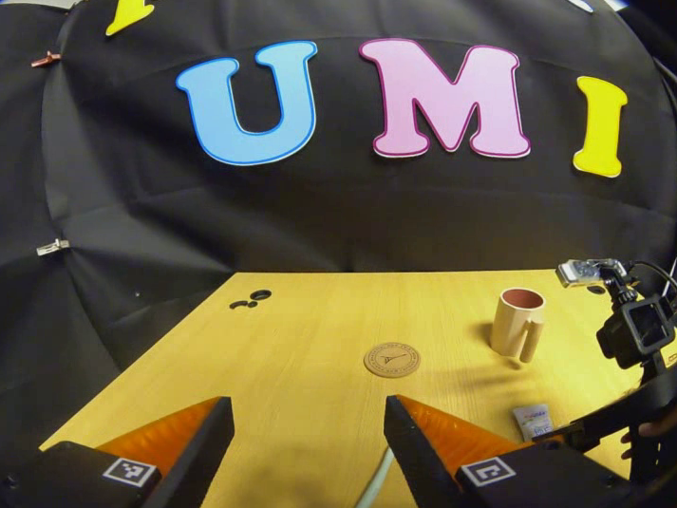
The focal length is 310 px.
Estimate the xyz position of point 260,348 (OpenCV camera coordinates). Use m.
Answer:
(-0.135, 0.188, 0.497)

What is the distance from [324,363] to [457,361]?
21.3 centimetres

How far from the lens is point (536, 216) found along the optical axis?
25.13 inches

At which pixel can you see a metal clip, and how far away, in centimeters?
(52,247), 52.6 centimeters

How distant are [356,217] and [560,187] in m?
0.534

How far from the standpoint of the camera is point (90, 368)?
1.786 feet

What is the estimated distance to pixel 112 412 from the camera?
306 millimetres

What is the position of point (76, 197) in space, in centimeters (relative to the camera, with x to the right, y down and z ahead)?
(-70.6, -19.2, 58.8)

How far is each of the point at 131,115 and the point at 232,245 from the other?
1.659ft

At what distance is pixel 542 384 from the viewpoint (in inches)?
13.15

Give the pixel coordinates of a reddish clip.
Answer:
(46, 60)

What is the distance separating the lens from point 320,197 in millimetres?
690

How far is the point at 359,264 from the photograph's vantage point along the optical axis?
77.2 cm

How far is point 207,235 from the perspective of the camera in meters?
0.743

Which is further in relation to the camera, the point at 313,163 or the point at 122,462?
the point at 313,163

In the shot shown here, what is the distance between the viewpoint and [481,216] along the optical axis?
0.666 meters

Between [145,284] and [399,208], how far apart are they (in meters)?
0.714

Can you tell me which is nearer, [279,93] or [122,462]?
[122,462]

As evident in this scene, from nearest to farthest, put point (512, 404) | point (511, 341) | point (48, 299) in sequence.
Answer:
point (512, 404) → point (511, 341) → point (48, 299)
